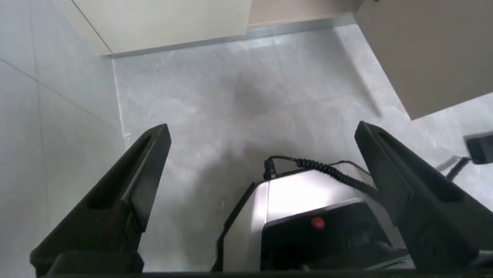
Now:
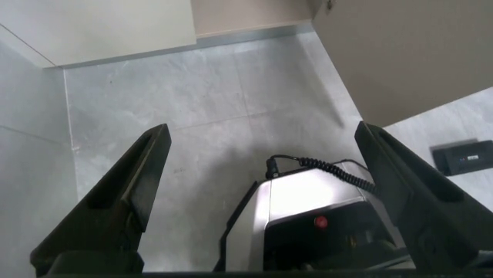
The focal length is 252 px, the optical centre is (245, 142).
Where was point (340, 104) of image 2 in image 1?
[376, 95]
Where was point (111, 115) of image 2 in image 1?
[159, 103]
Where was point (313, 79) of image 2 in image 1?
[351, 70]
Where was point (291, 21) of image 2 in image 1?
[333, 13]
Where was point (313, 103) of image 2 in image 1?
[351, 94]
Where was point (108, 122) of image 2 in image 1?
[156, 110]
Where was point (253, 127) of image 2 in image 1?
[295, 116]
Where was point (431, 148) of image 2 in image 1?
[465, 137]
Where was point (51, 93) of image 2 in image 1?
[106, 80]
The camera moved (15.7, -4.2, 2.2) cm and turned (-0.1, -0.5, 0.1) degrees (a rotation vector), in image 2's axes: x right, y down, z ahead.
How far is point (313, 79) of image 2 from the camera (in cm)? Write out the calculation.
Match in image 1: (351, 70)
Lens distortion: small
Without the rotation = (351, 70) rotated by (0.1, 0.5, -0.1) degrees = (354, 69)
Disparity in x = 354 - 313 = 41 px
Pixels from centre = 354 - 245 = 109 px
Depth = (focal length * move right - pixels from centre * move ahead) / disparity = (252 * 15.7 - 109 * 2.2) / 41 = (3956.4 - 239.8) / 41 = 3716.6 / 41 = 90.6 cm
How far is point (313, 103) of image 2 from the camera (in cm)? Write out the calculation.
Match in image 1: (351, 94)
Lens distortion: small
Without the rotation = (351, 94) rotated by (0.1, 0.5, -0.1) degrees = (354, 93)
Disparity in x = 354 - 313 = 41 px
Pixels from centre = 354 - 245 = 109 px
Depth = (focal length * move right - pixels from centre * move ahead) / disparity = (252 * 15.7 - 109 * 2.2) / 41 = (3956.4 - 239.8) / 41 = 3716.6 / 41 = 90.6 cm
